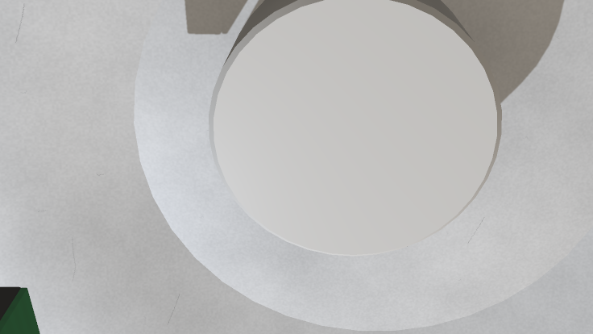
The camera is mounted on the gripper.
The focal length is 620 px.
Is the arm lined up on the plate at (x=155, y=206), give or take 3.6 centimetres? -> No.
In the gripper's frame of reference, is the cylinder up or down from the jaws' axis, and how much? Roughly is fine. -> Up by 3 centimetres.
What is the distance that the fingertips are from the point at (x=351, y=273)? Roughly is fine. -> 7 centimetres.
Does the point at (x=200, y=164) lie on the left-hand or right-hand side of the gripper? -> Left.
How far in the gripper's pointing direction does the plate lie beyond the fingertips? Roughly is fine. -> 6 centimetres.
lateral/vertical alignment correction for the point at (x=343, y=199)
Roughly is fine. -> Right by 1 centimetre, up by 1 centimetre.
fingertips to the point at (x=200, y=164), forward component along the approach axis only? Roughly is fine. -> 6 centimetres.
